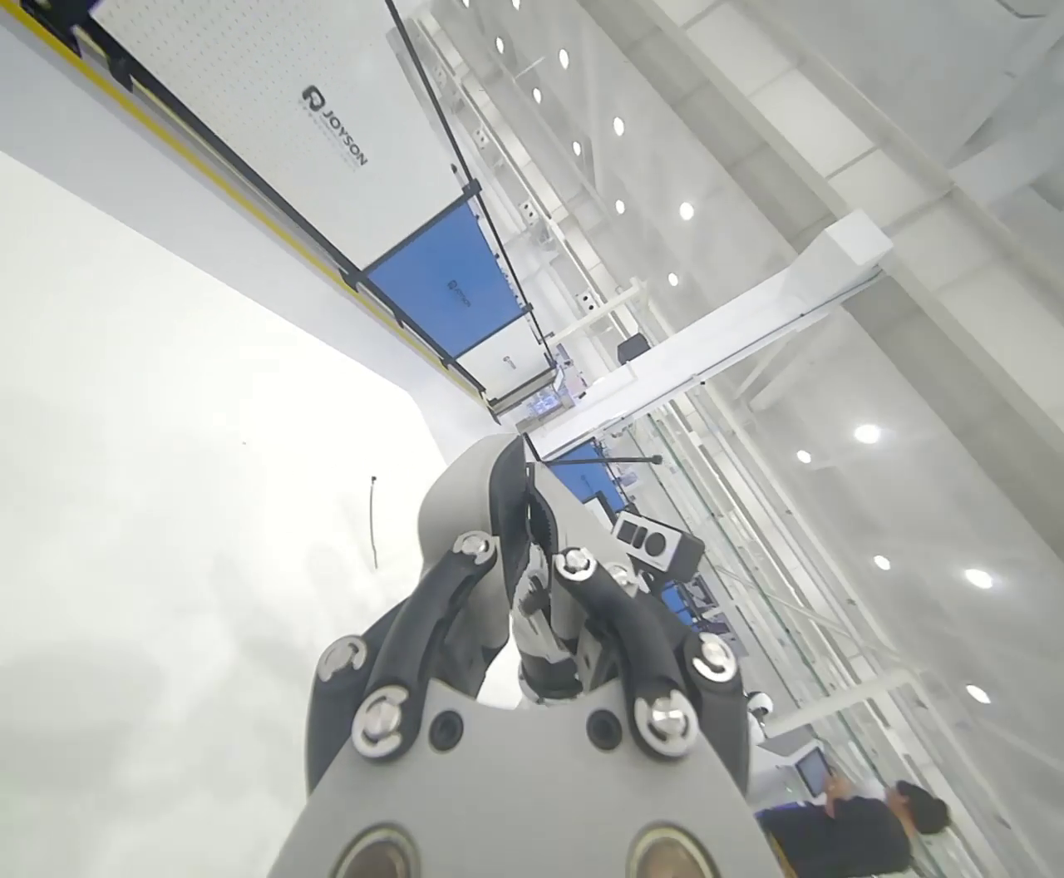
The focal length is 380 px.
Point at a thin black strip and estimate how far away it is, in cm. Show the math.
Pixel: (470, 190)
Edges: (366, 275), (479, 184)
Apparent span = sqrt((479 - 366)^2 + (275 - 184)^2) = 145 px
True span ≈ 85.6 cm
Distance = focal length * true span / apparent span = 380 * 85.6 / 145 = 224.3 cm
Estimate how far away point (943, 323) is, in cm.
202.0
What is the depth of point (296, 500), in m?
0.357
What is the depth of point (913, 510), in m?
2.914
